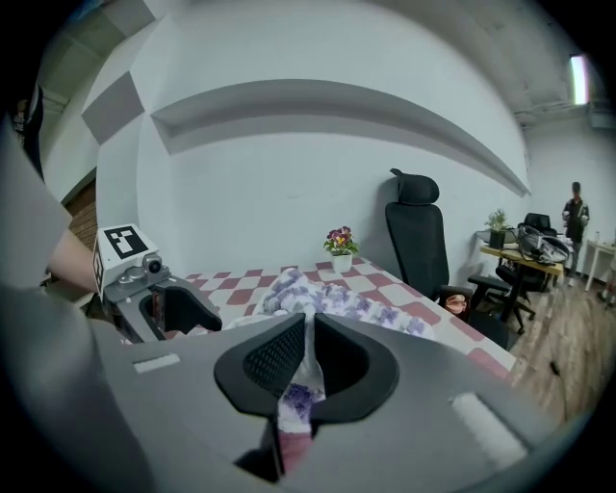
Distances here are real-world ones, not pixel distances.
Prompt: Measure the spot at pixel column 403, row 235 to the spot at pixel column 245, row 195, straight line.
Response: approximately 66.0 centimetres

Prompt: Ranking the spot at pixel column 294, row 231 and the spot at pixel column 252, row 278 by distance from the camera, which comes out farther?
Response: the spot at pixel column 294, row 231

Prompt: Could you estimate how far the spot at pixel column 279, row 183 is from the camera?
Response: approximately 57.8 centimetres

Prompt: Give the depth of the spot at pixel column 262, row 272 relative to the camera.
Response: approximately 54.8 centimetres

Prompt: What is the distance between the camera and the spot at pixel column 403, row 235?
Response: approximately 51.3 centimetres

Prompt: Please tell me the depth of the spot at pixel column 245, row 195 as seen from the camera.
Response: approximately 56.5 centimetres

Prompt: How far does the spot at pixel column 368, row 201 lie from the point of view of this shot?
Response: approximately 65.5 centimetres

